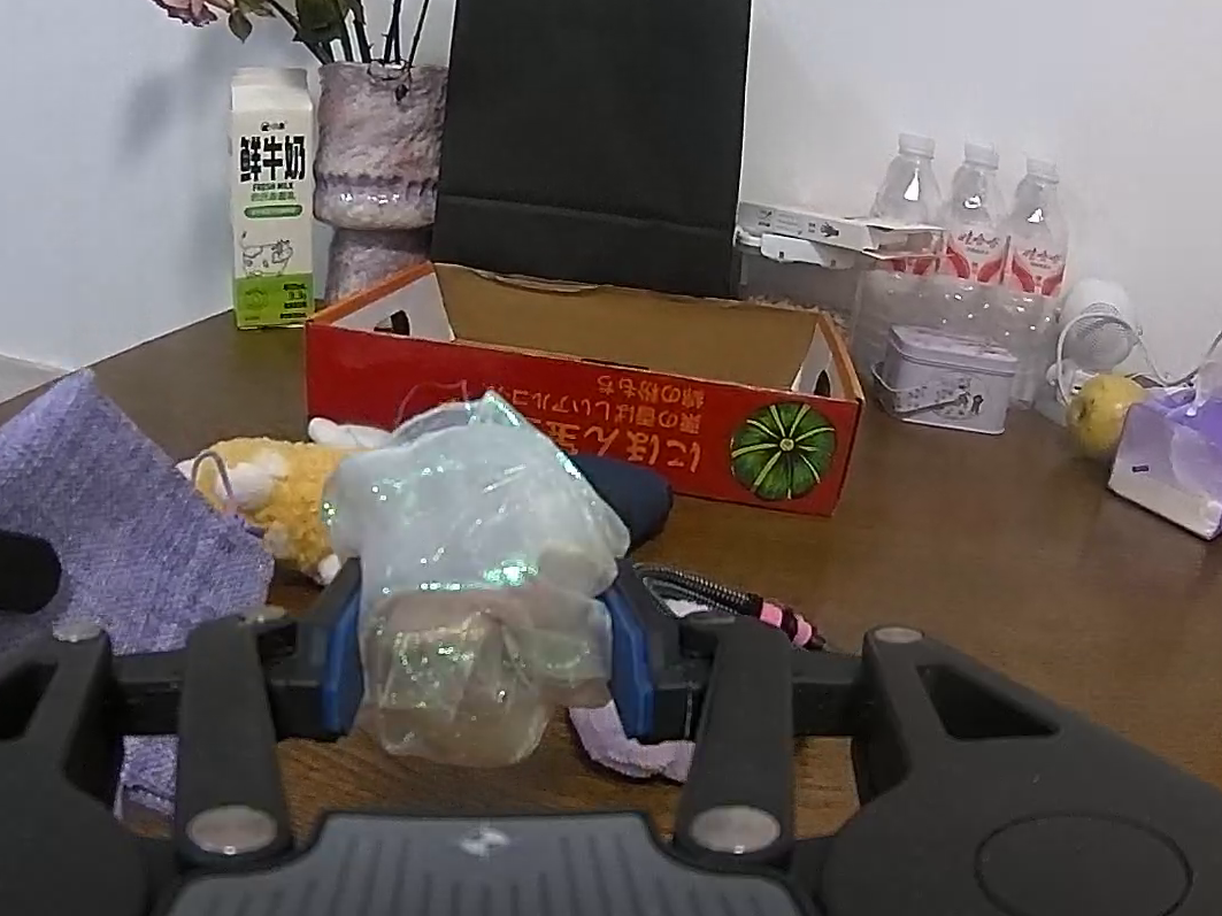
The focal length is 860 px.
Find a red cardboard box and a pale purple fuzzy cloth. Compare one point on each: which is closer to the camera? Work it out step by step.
Red cardboard box: at (737, 401), depth ~ 44.6 cm
Pale purple fuzzy cloth: at (150, 556), depth ~ 21.6 cm
Depths: 21.6 < 44.6
Answer: pale purple fuzzy cloth
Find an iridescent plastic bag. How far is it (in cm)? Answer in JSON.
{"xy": [487, 546], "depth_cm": 12.1}
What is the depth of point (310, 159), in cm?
72.6
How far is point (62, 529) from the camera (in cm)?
19.3
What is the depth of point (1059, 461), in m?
0.545
